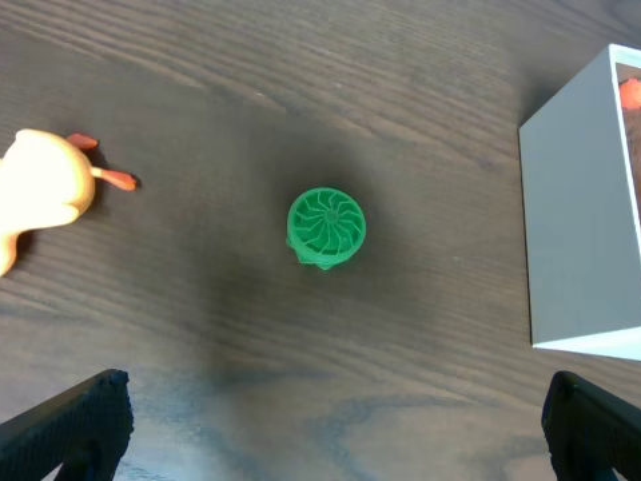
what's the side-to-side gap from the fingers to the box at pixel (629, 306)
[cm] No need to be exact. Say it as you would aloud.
right: sixteen centimetres
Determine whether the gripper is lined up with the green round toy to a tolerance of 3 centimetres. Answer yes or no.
no
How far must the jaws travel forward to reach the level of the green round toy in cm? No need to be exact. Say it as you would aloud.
eighteen centimetres
